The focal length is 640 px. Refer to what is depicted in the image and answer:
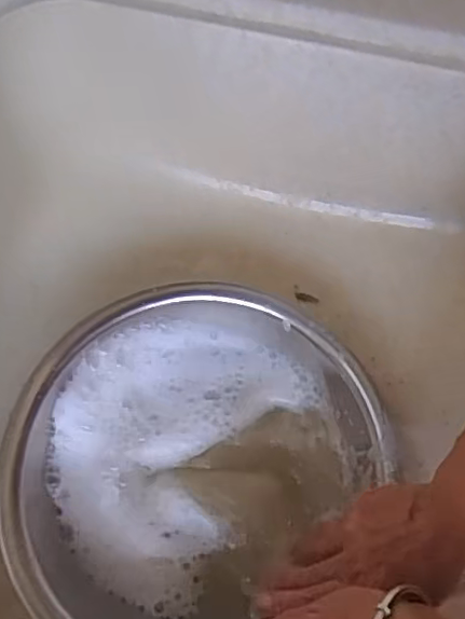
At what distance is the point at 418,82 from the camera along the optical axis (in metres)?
0.42

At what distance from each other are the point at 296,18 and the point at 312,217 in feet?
0.60

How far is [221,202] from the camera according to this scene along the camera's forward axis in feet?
1.82

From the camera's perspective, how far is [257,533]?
1.554 ft

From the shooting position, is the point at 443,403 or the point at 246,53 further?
the point at 443,403

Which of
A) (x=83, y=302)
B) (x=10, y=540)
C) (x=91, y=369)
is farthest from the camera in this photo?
(x=83, y=302)

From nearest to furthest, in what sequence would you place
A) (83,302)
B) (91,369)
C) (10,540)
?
(10,540), (91,369), (83,302)

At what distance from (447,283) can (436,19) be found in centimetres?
21.2

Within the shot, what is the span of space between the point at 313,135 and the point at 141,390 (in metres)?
0.24

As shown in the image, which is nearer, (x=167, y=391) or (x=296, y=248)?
(x=167, y=391)

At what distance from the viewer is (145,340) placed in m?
0.50

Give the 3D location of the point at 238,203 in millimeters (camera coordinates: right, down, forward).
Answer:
(6, -93, 555)

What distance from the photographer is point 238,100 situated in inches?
18.67

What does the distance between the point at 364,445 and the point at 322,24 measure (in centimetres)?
29.5

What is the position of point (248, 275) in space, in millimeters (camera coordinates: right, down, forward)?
(14, -30, 563)

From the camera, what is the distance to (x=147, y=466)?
1.590ft

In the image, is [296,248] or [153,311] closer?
[153,311]

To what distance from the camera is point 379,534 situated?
1.323 feet

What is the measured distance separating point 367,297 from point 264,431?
0.473 ft

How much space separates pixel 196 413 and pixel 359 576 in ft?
0.53

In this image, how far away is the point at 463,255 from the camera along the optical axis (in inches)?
20.66

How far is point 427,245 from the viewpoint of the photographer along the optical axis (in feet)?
1.76

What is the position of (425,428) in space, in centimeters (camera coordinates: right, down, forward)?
(15.2, 9.3, 52.1)
